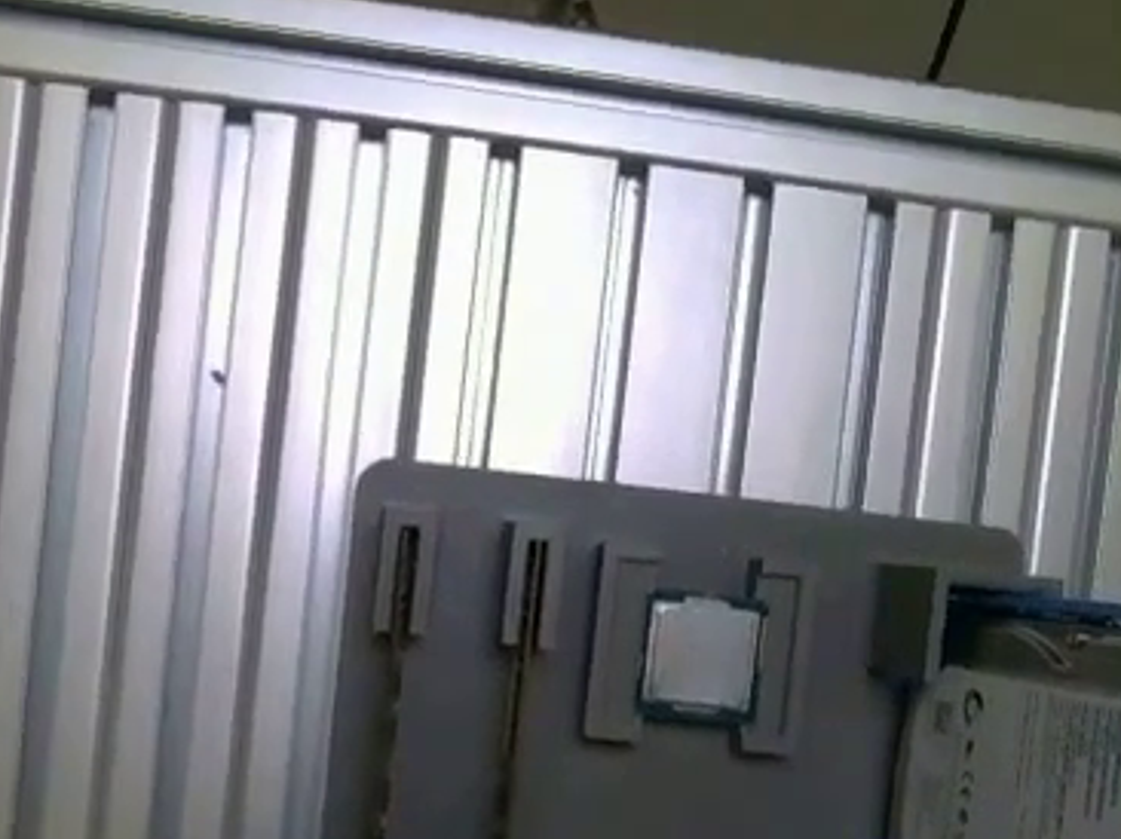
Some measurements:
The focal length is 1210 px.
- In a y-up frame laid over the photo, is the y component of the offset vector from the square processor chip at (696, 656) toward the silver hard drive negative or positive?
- negative
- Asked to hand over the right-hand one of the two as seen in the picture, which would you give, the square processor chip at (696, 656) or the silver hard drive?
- the silver hard drive
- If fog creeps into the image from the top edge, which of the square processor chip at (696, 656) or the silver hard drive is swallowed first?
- the square processor chip
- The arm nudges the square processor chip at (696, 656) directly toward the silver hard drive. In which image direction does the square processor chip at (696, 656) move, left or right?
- right
